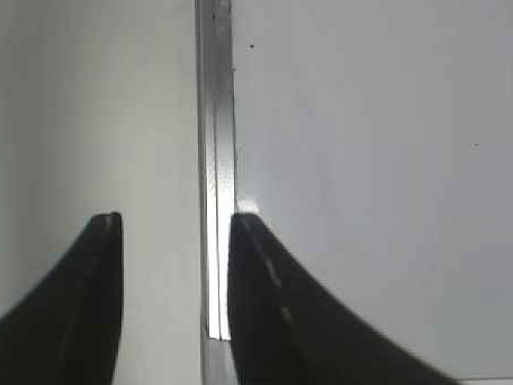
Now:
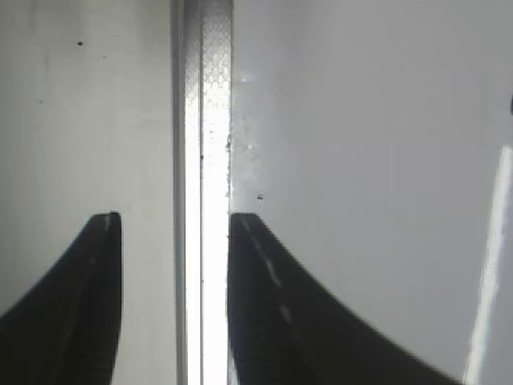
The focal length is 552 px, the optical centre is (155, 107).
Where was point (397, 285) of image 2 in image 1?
[354, 121]
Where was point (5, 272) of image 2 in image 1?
[81, 109]
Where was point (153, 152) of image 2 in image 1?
[181, 23]
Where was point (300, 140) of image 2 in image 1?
[277, 11]
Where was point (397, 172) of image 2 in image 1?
[344, 35]
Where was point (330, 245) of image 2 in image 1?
[303, 89]
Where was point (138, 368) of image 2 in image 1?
[171, 189]
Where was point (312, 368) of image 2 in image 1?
on the gripper
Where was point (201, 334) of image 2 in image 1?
[216, 157]
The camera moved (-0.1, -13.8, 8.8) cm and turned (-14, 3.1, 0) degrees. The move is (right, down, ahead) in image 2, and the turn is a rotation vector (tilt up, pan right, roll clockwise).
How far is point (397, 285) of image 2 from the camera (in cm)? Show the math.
In image 1: (354, 121)
Lens distortion: small
Without the rotation = (354, 121) rotated by (14, -3.1, 0) degrees = (325, -15)
Parallax in y = -15 - 285 = -300 px
Pixels from centre = -15 - 107 = -122 px
Depth = (focal length · move down - pixels from centre · move ahead) / parallax = (552 · (-13.8) - (-122) · 8.8) / (-300) = (-7617.6 - (-1073.6)) / (-300) = -6544 / (-300) = 21.8 cm
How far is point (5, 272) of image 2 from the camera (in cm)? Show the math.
In image 1: (81, 109)
Lens distortion: small
Without the rotation = (81, 109) rotated by (14, -3.1, 0) degrees = (48, -29)
Parallax in y = -29 - 272 = -301 px
Pixels from centre = -29 - 107 = -136 px
Depth = (focal length · move down - pixels from centre · move ahead) / parallax = (552 · (-13.8) - (-136) · 8.8) / (-301) = (-7617.6 - (-1196.8)) / (-301) = -6420.8 / (-301) = 21.3 cm
